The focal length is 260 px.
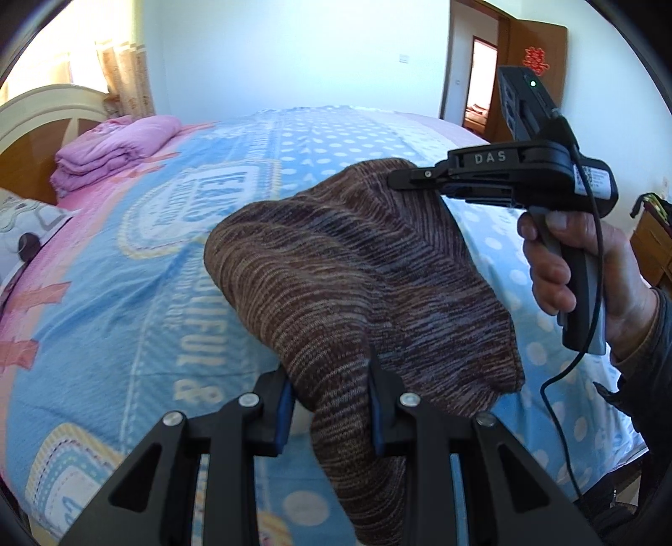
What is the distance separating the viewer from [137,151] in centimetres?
59.7

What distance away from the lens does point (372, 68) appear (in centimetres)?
156.2

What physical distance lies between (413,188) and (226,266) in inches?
6.24

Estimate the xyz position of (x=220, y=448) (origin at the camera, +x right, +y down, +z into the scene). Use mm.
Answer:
(-28, 43, 54)

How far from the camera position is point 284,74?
5.013 feet

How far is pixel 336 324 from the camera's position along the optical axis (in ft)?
0.363

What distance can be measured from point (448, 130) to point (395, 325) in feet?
3.805

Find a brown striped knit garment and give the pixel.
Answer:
(357, 277)

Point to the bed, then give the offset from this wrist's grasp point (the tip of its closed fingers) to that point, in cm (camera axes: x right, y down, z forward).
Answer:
(126, 294), offset (-24.2, -2.5, 10.9)

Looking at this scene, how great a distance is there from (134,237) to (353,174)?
0.352 meters

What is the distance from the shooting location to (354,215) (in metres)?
0.191

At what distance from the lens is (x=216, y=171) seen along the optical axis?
1.556 feet

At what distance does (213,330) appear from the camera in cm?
21.9

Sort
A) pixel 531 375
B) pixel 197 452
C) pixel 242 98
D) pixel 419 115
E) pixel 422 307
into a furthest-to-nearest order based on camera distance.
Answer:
pixel 242 98 → pixel 419 115 → pixel 531 375 → pixel 422 307 → pixel 197 452

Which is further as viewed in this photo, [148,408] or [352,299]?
[148,408]

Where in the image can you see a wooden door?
(551, 43)

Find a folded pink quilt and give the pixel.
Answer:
[114,151]

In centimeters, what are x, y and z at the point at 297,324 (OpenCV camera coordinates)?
(-1.3, 1.7, 11.1)

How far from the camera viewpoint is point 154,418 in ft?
0.502

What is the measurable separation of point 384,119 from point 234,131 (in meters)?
0.619

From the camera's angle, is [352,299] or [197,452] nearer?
[197,452]
